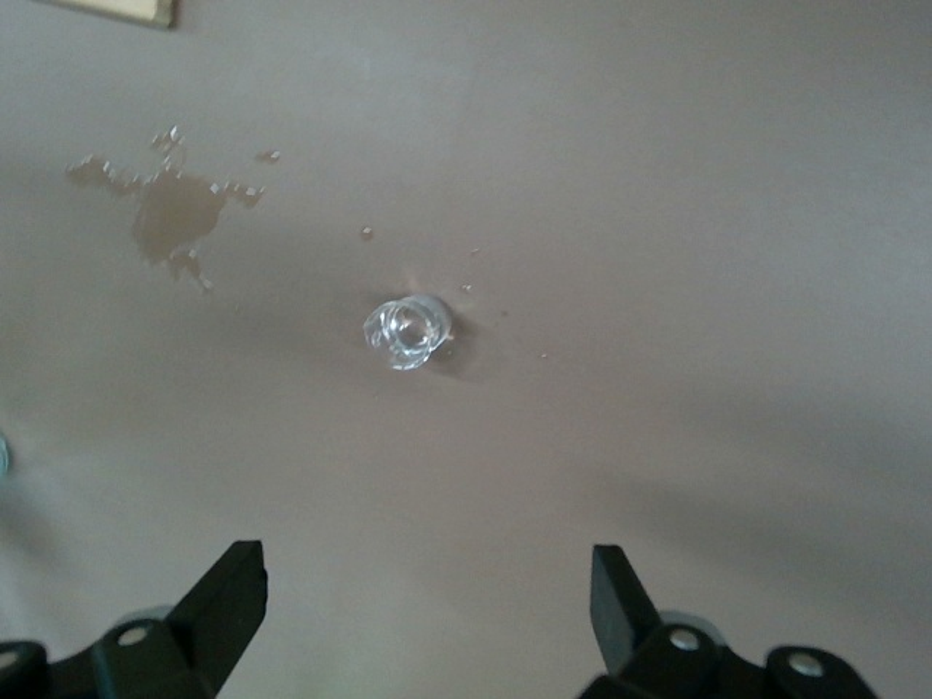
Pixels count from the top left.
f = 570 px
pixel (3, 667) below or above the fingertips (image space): Below.
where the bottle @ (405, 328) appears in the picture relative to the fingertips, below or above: Above.
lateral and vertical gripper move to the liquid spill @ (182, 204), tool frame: Left by 0.229 m, up by 0.148 m.
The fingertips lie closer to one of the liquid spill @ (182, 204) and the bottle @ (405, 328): the bottle.
